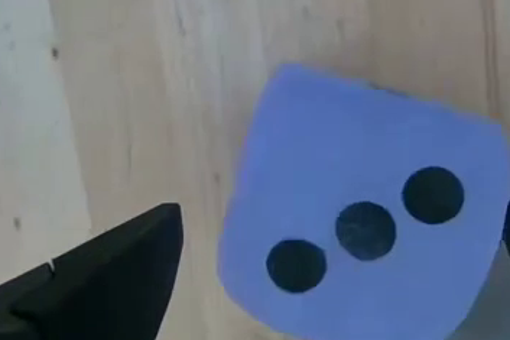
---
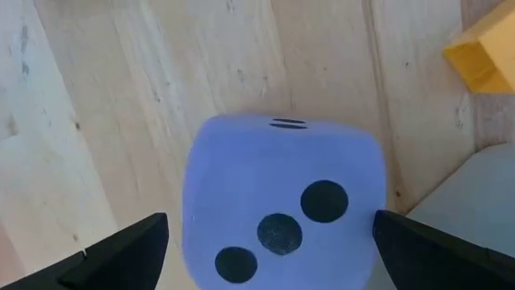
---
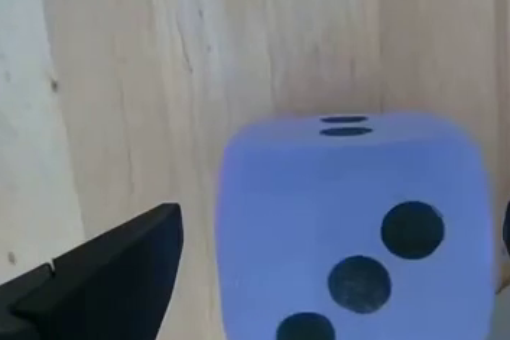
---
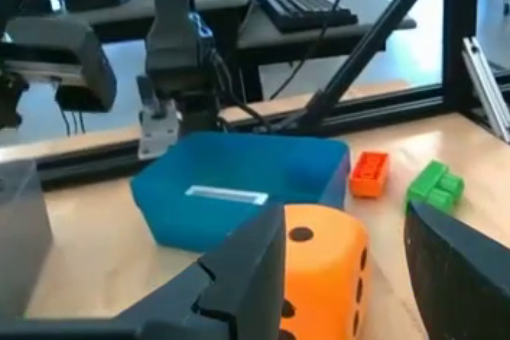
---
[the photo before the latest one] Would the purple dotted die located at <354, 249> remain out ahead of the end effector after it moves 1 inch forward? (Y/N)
N
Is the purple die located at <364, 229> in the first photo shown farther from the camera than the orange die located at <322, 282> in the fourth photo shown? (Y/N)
N
